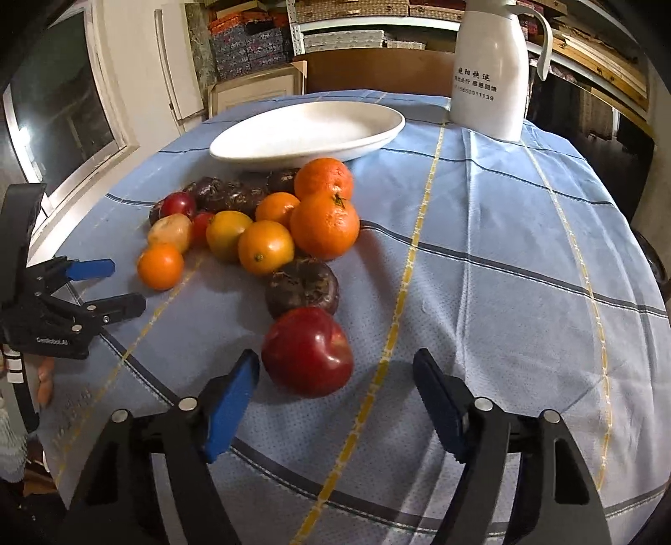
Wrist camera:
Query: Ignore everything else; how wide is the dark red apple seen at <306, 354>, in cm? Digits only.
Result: 4
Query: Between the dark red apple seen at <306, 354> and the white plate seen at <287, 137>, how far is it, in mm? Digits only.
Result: 343
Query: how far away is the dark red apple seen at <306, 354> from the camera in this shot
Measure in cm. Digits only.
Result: 10
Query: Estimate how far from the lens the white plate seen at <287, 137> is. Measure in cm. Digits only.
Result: 33
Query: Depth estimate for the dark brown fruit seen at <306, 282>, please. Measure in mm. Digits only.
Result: 138
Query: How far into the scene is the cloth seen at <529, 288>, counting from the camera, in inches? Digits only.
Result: 6
